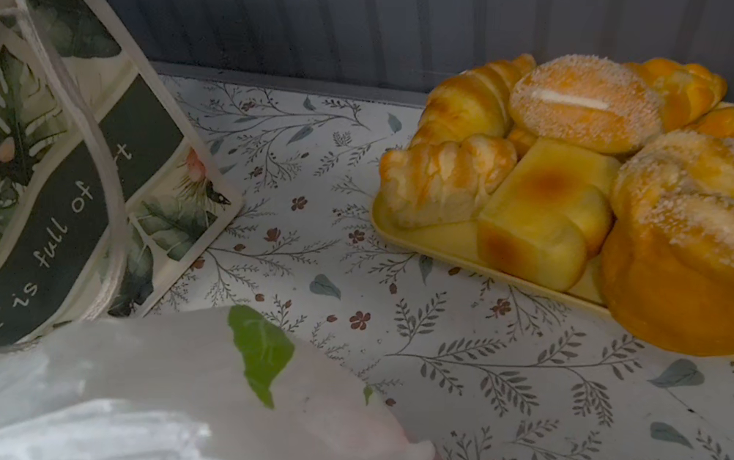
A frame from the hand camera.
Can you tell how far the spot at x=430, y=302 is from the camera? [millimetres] 380 millimetres
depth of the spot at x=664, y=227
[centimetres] 27.9 centimetres
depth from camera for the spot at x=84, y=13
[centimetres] 34.0 centimetres
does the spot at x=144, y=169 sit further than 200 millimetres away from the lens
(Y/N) Y
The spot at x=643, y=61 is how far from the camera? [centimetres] 45.2 centimetres
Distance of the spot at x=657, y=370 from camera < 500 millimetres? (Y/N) Y
